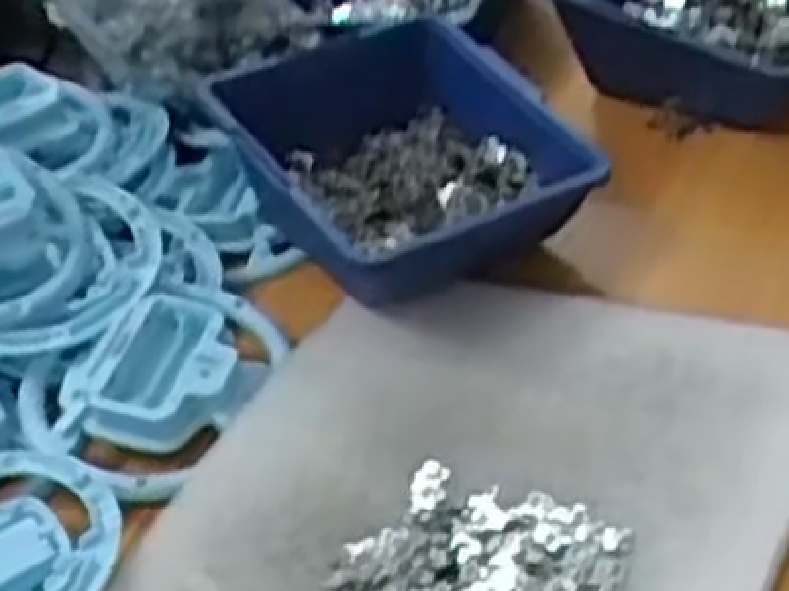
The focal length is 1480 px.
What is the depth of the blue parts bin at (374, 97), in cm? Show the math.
Edges: (262, 213), (535, 88)
Real span ≈ 12.6 cm
Span in pixels = √((535 − 262)² + (213 − 88)²) = 300 px
Depth = focal length × real span ÷ span in pixels = 1480 × 12.6 ÷ 300 = 62.2 cm
